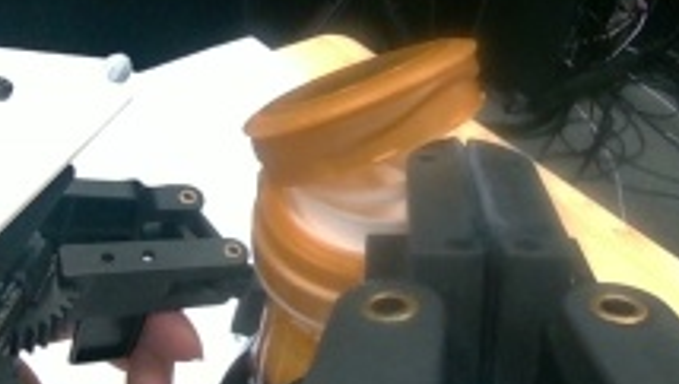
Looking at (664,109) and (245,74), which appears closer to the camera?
(245,74)

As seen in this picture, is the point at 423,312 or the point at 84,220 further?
the point at 84,220

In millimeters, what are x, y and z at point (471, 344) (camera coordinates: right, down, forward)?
(16, 18, 82)

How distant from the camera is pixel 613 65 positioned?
1.794 metres

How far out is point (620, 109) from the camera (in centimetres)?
182.3

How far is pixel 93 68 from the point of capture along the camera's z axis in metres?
0.138

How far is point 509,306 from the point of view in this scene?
0.079 meters

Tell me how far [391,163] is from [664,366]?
54mm

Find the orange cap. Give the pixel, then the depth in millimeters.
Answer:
(372, 109), 98 millimeters

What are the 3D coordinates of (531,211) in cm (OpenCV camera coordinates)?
(2.5, 0.2, 8.7)

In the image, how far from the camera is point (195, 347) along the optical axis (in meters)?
0.198

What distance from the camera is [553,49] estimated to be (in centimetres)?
156.3

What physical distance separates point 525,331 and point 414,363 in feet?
0.075

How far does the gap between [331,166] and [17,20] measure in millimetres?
1188

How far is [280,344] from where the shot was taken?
144 mm

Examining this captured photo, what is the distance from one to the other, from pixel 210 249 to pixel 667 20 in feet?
6.348

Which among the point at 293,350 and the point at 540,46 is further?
the point at 540,46

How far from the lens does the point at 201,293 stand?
0.191 metres
